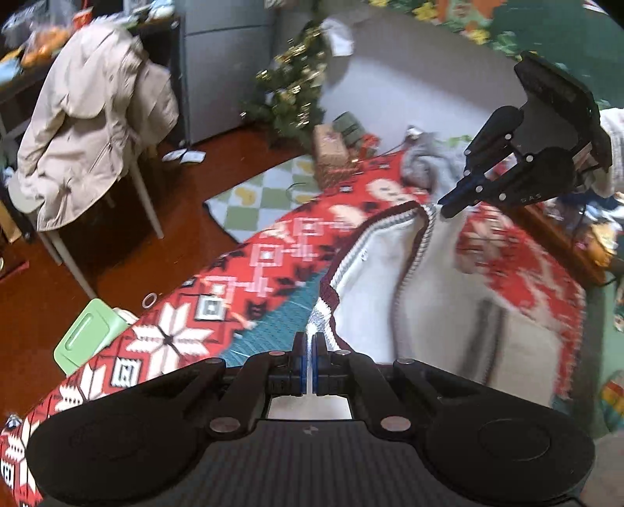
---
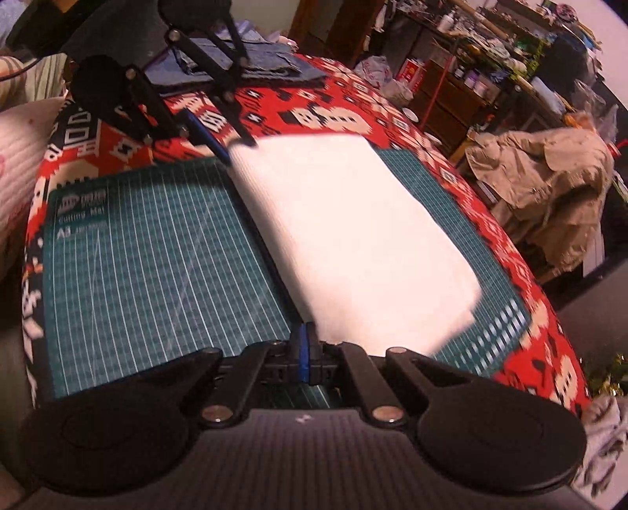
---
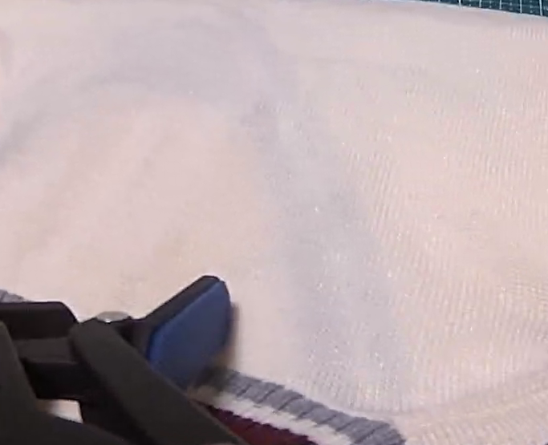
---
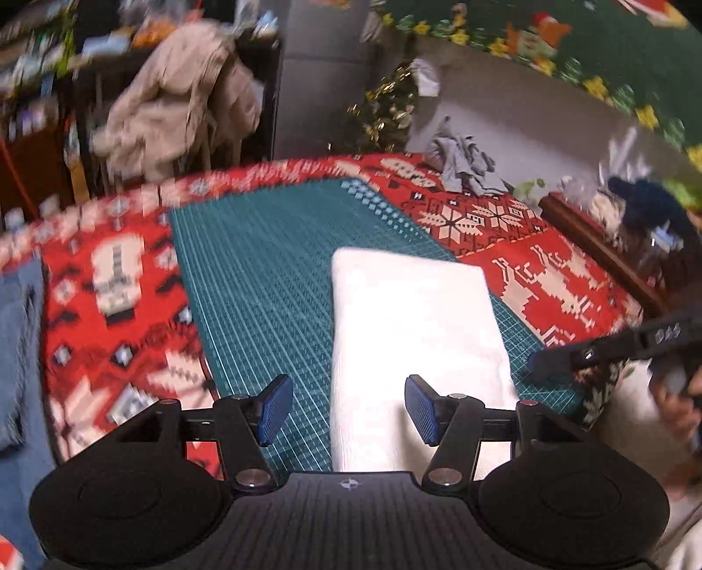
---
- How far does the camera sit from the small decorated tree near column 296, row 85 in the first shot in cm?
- 115.9 cm
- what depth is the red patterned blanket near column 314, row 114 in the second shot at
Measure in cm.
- 36.8 cm
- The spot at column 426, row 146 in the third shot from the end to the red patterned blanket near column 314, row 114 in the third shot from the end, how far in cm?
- 20.3 cm
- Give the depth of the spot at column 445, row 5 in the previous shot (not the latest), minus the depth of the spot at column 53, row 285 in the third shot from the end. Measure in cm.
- 10.0 cm
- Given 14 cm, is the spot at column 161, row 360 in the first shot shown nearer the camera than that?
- no
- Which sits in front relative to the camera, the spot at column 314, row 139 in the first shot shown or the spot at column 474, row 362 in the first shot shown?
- the spot at column 474, row 362 in the first shot shown
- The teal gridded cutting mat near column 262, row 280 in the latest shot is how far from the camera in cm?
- 30.4 cm
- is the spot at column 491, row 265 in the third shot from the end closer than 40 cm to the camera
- yes
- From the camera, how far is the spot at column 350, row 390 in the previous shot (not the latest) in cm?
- 14.7 cm
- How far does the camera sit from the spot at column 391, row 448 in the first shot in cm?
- 5.2 cm
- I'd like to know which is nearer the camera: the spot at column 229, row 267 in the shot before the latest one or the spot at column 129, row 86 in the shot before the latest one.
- the spot at column 229, row 267 in the shot before the latest one
